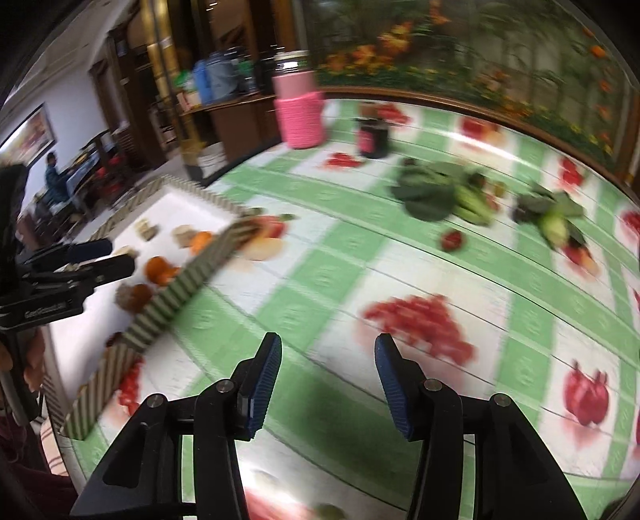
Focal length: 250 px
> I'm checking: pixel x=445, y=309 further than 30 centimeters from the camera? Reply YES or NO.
NO
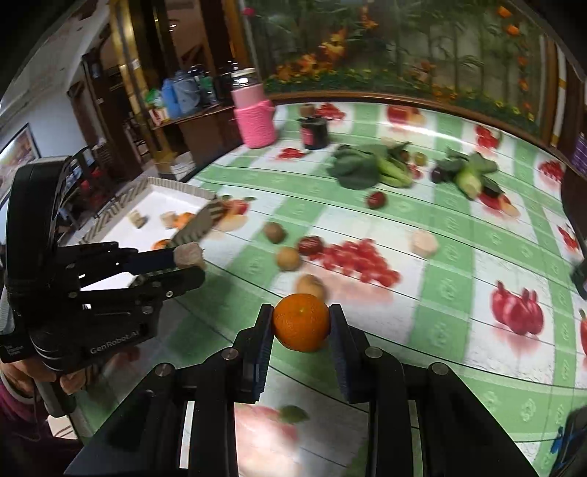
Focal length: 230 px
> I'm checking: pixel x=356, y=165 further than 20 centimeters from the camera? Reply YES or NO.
YES
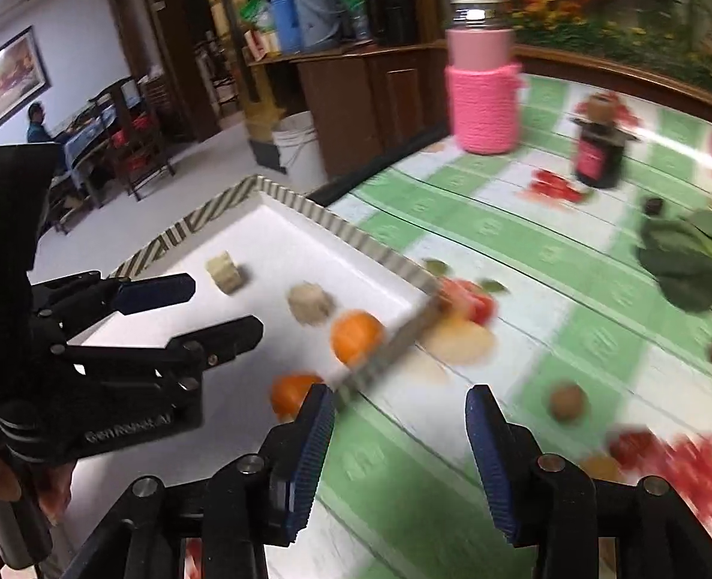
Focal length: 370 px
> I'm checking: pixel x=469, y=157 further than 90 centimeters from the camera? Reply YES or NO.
NO
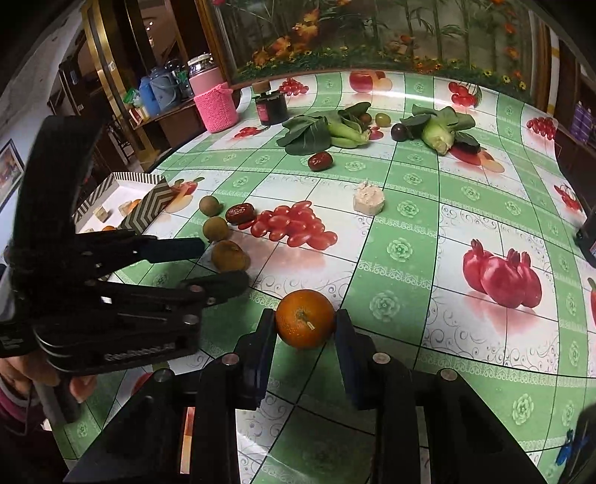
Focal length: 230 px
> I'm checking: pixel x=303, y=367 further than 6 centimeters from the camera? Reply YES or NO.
YES
